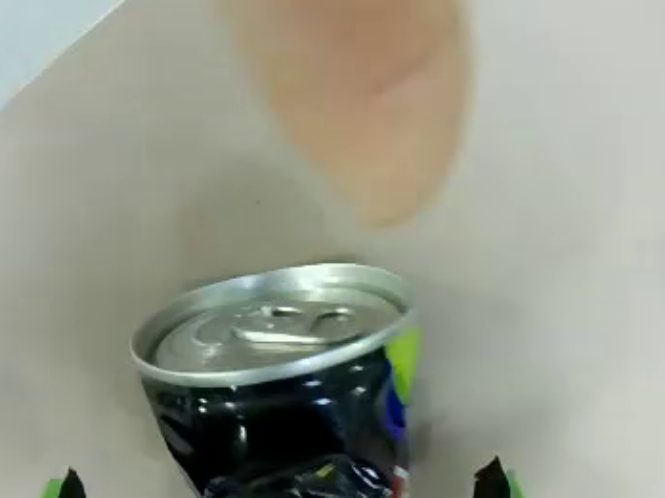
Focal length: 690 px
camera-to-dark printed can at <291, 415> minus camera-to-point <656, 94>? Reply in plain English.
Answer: Roughly -2.7 cm.
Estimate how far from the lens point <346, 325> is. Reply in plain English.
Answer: About 12.3 cm from the camera.
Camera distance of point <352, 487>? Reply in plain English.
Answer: Estimated at 11.5 cm.
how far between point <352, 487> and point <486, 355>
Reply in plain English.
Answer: approx 5.0 cm
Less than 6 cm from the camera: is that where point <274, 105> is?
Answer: No
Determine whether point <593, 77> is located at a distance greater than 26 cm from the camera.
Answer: No
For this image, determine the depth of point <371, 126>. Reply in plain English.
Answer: Around 13.5 cm.
